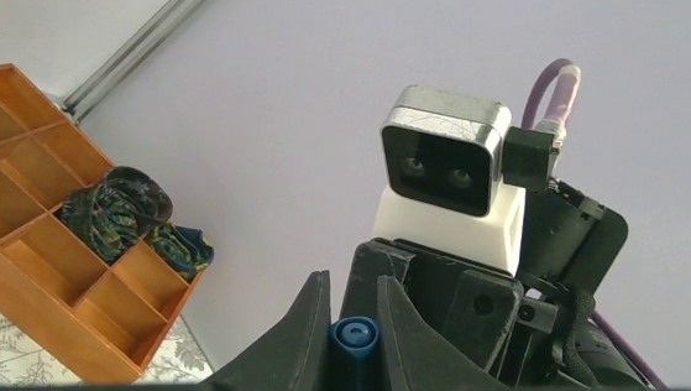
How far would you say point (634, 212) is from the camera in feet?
1.988

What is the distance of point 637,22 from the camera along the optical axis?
2.039ft

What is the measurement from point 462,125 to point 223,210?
0.633 m

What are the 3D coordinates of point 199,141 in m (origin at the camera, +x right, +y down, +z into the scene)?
(-0.214, -0.078, 0.798)

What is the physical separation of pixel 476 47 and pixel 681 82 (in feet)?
0.795

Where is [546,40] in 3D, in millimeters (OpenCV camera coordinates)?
(250, -192, 655)

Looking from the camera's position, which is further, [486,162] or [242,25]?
[242,25]

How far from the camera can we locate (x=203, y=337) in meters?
0.760

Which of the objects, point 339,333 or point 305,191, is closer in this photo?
point 339,333

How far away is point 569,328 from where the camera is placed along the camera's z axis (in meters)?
0.257

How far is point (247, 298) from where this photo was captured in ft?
2.469

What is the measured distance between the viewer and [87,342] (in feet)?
1.612

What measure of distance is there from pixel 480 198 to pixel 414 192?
0.086 ft

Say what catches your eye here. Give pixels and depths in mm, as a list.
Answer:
- blue cap (352, 347): 119 mm

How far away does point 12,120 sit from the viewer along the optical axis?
0.603 metres

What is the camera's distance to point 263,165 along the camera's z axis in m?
0.763

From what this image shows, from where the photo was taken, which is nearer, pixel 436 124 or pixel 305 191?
pixel 436 124

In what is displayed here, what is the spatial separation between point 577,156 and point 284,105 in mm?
395
